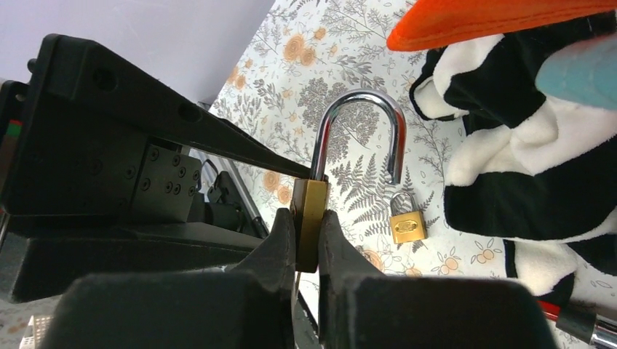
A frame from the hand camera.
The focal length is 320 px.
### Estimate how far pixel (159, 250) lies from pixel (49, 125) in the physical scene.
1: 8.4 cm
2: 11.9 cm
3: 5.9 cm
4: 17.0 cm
3

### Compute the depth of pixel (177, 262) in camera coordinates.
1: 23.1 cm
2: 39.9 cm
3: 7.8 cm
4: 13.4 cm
4

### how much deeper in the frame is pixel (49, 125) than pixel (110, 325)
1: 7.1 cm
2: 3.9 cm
1

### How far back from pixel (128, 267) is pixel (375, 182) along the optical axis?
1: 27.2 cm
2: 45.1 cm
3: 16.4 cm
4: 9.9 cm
1

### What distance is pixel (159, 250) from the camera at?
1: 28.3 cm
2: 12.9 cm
2

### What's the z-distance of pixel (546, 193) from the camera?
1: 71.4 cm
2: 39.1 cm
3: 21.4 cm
3

